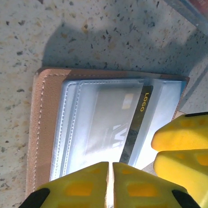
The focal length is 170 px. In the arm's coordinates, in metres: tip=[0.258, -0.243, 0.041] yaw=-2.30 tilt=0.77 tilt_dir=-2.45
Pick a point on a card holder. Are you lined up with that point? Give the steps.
Card holder: pixel (39, 134)
Spot straight below the gripper: (86, 149)
Gap right in the picture ≈ -0.023 m
Gap up in the picture ≈ 0.023 m
Picture right, in the arm's axes = (cos(yaw), sin(yaw)) = (cos(-2.30), sin(-2.30)) = (-0.666, -0.746)
Picture up, in the arm's axes = (-sin(yaw), cos(yaw)) = (0.746, -0.666)
Move = gap right × picture right + gap up × picture up = -0.023 × (-0.666, -0.746) + 0.023 × (0.746, -0.666) = (0.032, 0.002) m
Goal = tip + move = (0.258, -0.243) + (0.032, 0.002) = (0.290, -0.241) m
Distance to move = √(0.032² + 0.002²) = 0.032 m
Lined up (within 0.02 m)? 0.032 ≥ 0.02, so no
